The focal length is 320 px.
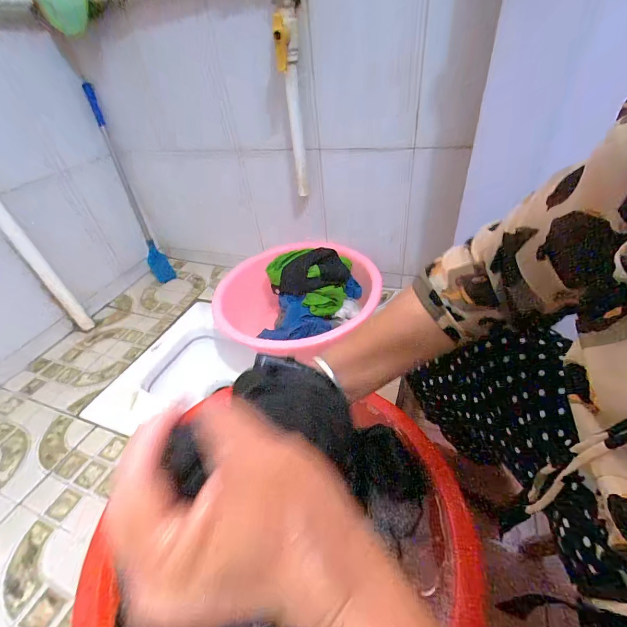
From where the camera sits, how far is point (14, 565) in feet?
1.501

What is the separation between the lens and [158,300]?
96.8cm

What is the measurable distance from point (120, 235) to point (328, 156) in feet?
2.291

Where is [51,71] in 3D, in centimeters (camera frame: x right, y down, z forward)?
(-59.0, -54.5, 72.9)

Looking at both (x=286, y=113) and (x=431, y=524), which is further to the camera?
(x=286, y=113)

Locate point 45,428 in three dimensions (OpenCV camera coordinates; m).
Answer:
(-0.530, 0.228, 0.639)

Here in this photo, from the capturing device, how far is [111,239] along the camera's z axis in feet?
3.309

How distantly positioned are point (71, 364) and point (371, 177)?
0.855 meters

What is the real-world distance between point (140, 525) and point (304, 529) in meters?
0.059

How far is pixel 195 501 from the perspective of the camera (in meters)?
0.121

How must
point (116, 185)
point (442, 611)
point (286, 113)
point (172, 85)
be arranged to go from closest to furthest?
point (442, 611) → point (286, 113) → point (172, 85) → point (116, 185)

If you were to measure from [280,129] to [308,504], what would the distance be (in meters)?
0.750

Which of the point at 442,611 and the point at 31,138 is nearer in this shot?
the point at 442,611

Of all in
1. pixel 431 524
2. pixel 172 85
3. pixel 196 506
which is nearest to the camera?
pixel 196 506

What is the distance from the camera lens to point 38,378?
74.7 centimetres

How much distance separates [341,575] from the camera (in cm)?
11.4

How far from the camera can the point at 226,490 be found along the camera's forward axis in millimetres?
124

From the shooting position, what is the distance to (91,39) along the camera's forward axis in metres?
0.705

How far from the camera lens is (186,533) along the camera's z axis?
11.3 centimetres

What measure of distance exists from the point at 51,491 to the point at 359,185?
0.885m

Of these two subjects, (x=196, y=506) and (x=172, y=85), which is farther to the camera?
(x=172, y=85)

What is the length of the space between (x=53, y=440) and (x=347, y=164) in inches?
33.14

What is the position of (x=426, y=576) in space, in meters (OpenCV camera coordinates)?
(0.113, 0.264, 0.324)
